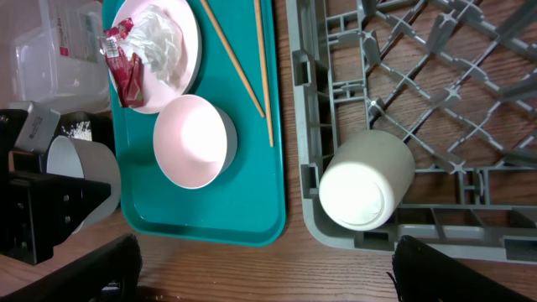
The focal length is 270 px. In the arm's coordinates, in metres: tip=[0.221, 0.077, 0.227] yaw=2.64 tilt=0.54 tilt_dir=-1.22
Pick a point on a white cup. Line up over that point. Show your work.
White cup: pixel (367, 176)
Where the gripper would land: (332, 184)
Error right in the picture ≈ 0.025 m
Error up in the picture ≈ 0.008 m
Picture right, in the arm's axes = (cos(yaw), sin(yaw)) = (cos(2.64), sin(2.64)) = (-0.877, 0.481)
Picture up, in the arm's axes = (-sin(yaw), cos(yaw)) = (-0.481, -0.877)
Move = error right × picture right + error up × picture up = 0.025 × (-0.877, 0.481) + 0.008 × (-0.481, -0.877) = (-0.026, 0.005) m
Goal = tip + move = (0.221, 0.077) + (-0.026, 0.005) = (0.195, 0.082) m
Length of the move = √((-0.026)² + 0.005²) = 0.026 m
Lined up before the move (within 0.02 m)? 0.026 ≥ 0.02, so no
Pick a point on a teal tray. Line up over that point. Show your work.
Teal tray: pixel (230, 212)
Where the gripper would land: (332, 184)
Error right in the picture ≈ -0.162 m
Error up in the picture ≈ -0.077 m
Picture right, in the arm's axes = (cos(yaw), sin(yaw)) = (cos(2.64), sin(2.64)) = (-0.877, 0.481)
Picture up, in the arm's axes = (-sin(yaw), cos(yaw)) = (-0.481, -0.877)
Move = error right × picture right + error up × picture up = -0.162 × (-0.877, 0.481) + (-0.077) × (-0.481, -0.877) = (0.179, -0.010) m
Goal = tip + move = (0.221, 0.077) + (0.179, -0.010) = (0.400, 0.067) m
Length of the move = √(0.179² + (-0.010)²) = 0.179 m
Lined up before the move (within 0.02 m)? 0.179 ≥ 0.02, so no
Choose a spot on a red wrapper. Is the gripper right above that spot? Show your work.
Red wrapper: pixel (126, 70)
Where the gripper would land: (332, 184)
Error right in the picture ≈ -0.334 m
Error up in the picture ≈ 0.129 m
Picture right, in the arm's axes = (cos(yaw), sin(yaw)) = (cos(2.64), sin(2.64)) = (-0.877, 0.481)
Picture up, in the arm's axes = (-sin(yaw), cos(yaw)) = (-0.481, -0.877)
Move = error right × picture right + error up × picture up = -0.334 × (-0.877, 0.481) + 0.129 × (-0.481, -0.877) = (0.231, -0.274) m
Goal = tip + move = (0.221, 0.077) + (0.231, -0.274) = (0.452, -0.197) m
Length of the move = √(0.231² + (-0.274)²) = 0.358 m
Lined up (within 0.02 m)? 0.358 ≥ 0.02, so no
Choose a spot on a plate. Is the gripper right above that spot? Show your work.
Plate: pixel (159, 93)
Where the gripper would land: (332, 184)
Error right in the picture ≈ -0.286 m
Error up in the picture ≈ 0.094 m
Picture right, in the arm's axes = (cos(yaw), sin(yaw)) = (cos(2.64), sin(2.64)) = (-0.877, 0.481)
Picture up, in the arm's axes = (-sin(yaw), cos(yaw)) = (-0.481, -0.877)
Move = error right × picture right + error up × picture up = -0.286 × (-0.877, 0.481) + 0.094 × (-0.481, -0.877) = (0.206, -0.220) m
Goal = tip + move = (0.221, 0.077) + (0.206, -0.220) = (0.427, -0.143) m
Length of the move = √(0.206² + (-0.220)²) = 0.301 m
Lined up (within 0.02 m)? 0.301 ≥ 0.02, so no
